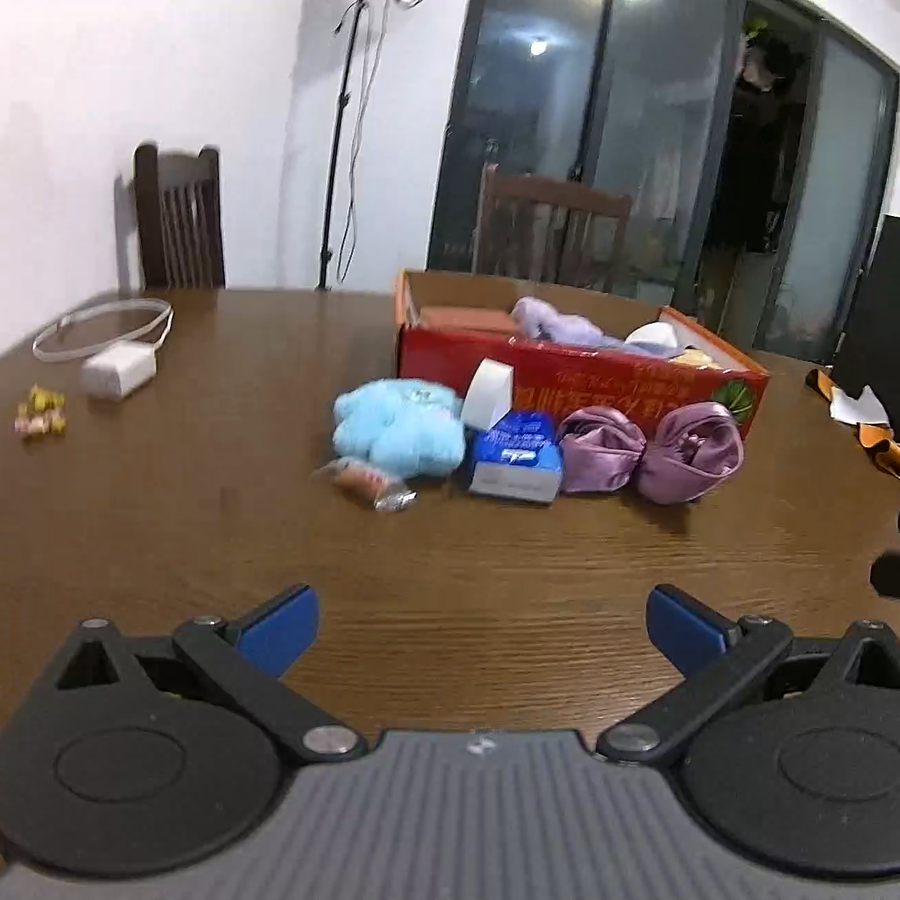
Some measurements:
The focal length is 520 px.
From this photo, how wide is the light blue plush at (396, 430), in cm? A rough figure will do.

Around 8 centimetres

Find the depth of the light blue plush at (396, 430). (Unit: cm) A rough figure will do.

Around 31 centimetres

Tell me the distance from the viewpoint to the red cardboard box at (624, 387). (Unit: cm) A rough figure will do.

Around 40 centimetres

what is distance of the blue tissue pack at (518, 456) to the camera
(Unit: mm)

Around 309 millimetres

